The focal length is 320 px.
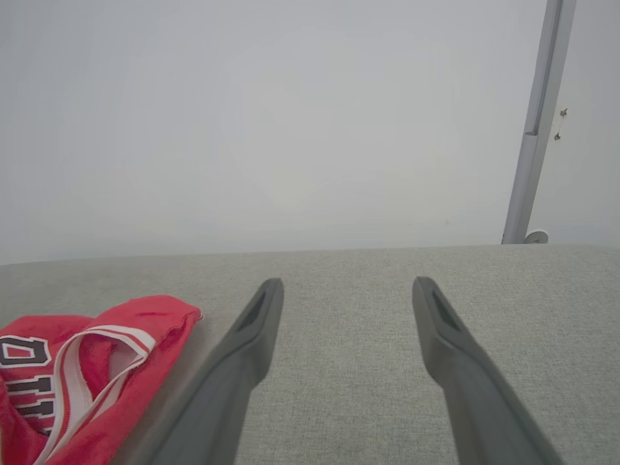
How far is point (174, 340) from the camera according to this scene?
26.4 cm

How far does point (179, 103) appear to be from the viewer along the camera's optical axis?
52.3 centimetres

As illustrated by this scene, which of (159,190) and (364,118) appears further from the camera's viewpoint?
(159,190)

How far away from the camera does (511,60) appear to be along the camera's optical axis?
41.8 centimetres

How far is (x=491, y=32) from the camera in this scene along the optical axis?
412mm

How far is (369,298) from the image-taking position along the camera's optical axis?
0.323m

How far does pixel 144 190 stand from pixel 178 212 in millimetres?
70

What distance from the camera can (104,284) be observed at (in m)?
0.425

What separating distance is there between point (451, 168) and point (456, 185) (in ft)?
0.111

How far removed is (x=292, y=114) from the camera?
50.7 centimetres

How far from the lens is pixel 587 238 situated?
58.0cm

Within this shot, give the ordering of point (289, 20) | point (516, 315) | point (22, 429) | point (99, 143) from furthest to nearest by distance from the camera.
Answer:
point (99, 143) > point (289, 20) > point (516, 315) > point (22, 429)

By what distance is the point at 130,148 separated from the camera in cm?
57.3

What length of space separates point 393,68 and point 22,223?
0.782 meters

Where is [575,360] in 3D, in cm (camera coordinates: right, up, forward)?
(20.8, -10.1, 22.9)

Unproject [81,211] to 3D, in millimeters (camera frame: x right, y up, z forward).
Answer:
(-442, 41, 655)

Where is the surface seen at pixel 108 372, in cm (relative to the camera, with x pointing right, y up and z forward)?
(-14.2, -9.9, 23.6)

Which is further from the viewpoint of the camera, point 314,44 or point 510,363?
point 314,44

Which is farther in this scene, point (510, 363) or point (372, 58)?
point (372, 58)

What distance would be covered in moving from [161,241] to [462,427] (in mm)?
683

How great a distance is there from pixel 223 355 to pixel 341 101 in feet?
1.559

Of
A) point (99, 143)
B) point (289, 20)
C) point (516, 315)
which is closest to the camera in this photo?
point (516, 315)

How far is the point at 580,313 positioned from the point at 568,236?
1.359ft
